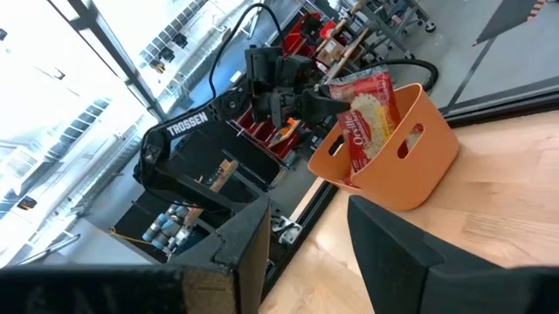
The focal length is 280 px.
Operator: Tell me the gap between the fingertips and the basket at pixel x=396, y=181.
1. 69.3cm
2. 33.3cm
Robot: 2. 33.3cm
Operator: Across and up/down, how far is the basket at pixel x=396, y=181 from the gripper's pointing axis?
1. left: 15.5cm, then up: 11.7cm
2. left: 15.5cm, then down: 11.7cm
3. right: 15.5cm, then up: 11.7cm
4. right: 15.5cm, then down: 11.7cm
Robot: 4. right: 15.5cm, then down: 11.7cm
